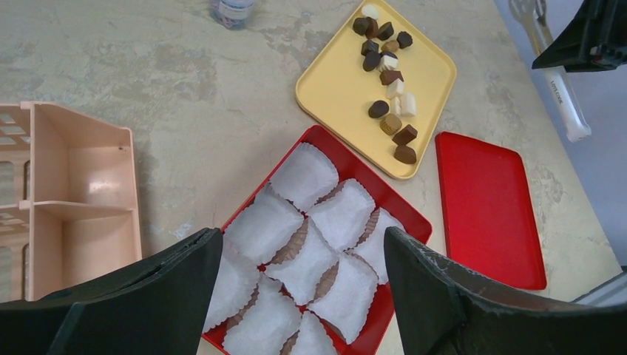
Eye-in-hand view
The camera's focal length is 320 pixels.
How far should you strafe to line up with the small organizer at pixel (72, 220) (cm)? left 20.9
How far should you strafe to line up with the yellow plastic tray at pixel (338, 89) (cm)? right 3.8
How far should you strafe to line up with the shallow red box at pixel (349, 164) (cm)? right 4.7
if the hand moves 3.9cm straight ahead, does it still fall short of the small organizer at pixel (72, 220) yes
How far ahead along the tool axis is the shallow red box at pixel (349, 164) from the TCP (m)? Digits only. 0.201
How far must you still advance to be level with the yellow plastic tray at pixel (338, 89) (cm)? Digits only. 34.6
